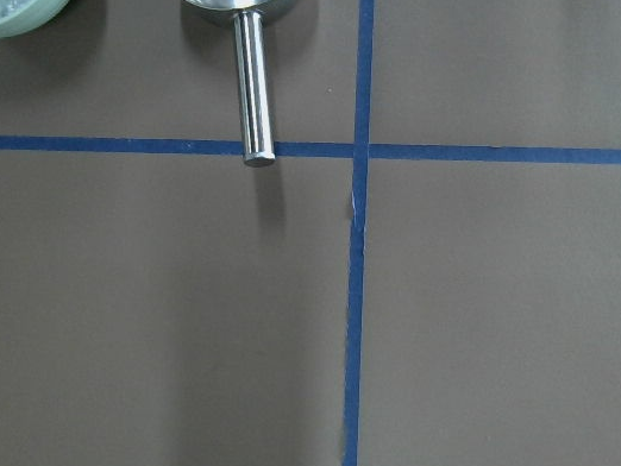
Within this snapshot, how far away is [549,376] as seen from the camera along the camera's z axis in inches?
13.92

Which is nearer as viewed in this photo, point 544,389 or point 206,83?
point 544,389

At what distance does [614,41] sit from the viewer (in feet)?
1.169

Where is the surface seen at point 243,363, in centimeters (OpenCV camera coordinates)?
(-4.5, 8.7, 37.5)

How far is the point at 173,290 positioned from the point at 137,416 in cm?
8.8

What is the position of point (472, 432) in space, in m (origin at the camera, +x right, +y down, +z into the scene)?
(0.106, 0.130, 0.357)

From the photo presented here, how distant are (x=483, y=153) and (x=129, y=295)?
0.852 ft

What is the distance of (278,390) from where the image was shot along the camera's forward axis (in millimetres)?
372

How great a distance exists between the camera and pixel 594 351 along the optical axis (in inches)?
13.83

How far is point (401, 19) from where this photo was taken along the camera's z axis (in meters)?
0.372

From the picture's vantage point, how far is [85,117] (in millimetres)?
393

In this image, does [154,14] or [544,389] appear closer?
[544,389]

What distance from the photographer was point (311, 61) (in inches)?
14.86

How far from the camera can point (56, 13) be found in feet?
1.227

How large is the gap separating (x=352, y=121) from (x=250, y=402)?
20.1 centimetres

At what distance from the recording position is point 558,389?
35.3 cm

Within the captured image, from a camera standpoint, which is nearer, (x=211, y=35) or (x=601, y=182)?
(x=601, y=182)

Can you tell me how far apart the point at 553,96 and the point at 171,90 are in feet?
0.858

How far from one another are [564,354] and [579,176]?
0.386 ft

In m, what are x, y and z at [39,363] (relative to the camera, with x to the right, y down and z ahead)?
(-0.186, 0.089, 0.390)

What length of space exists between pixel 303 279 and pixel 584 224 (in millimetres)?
189
